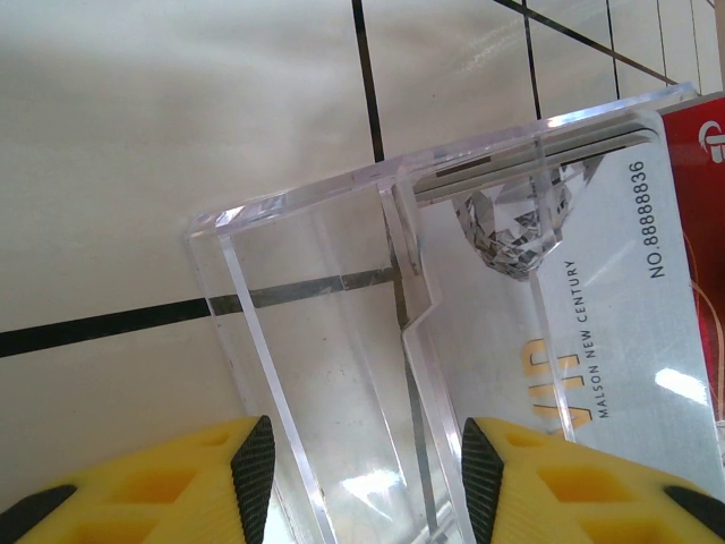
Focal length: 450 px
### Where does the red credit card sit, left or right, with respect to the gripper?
right

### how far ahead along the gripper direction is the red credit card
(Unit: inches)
around 1.5 inches

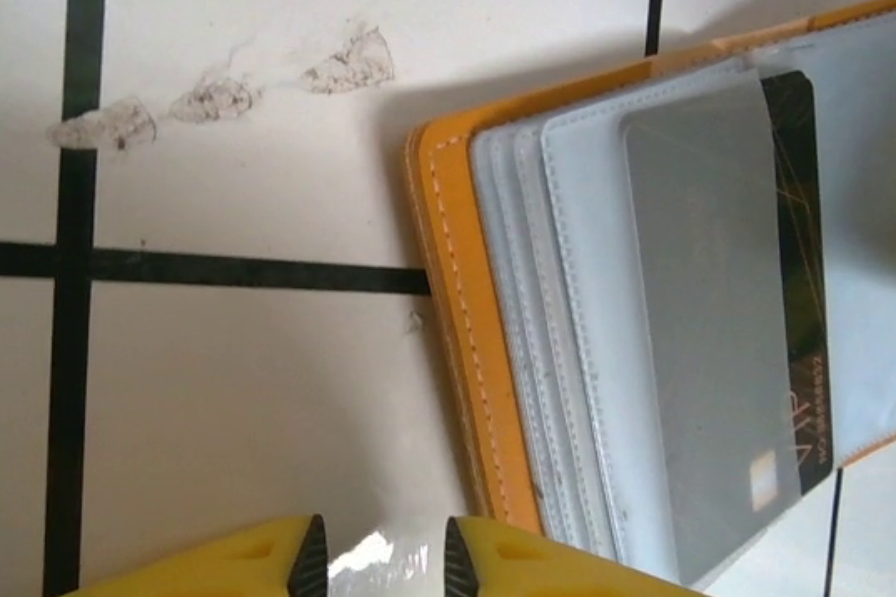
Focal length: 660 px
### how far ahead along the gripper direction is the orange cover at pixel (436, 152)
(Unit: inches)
around 1.0 inches

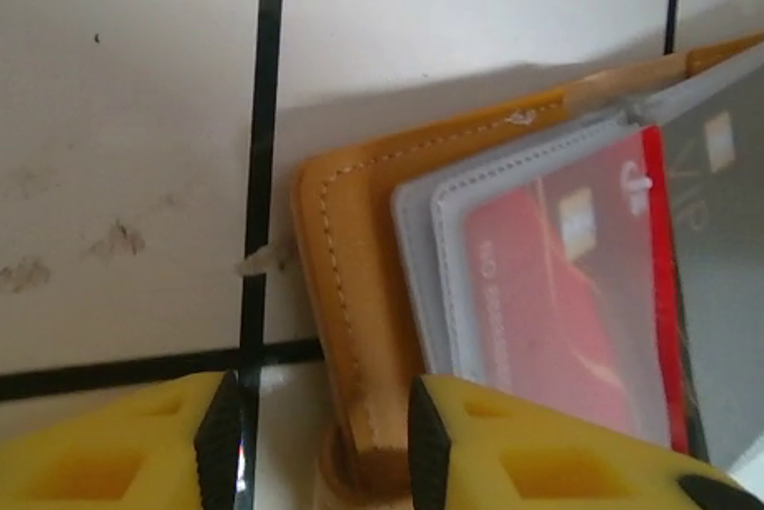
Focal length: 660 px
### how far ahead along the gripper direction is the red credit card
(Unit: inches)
around 1.0 inches

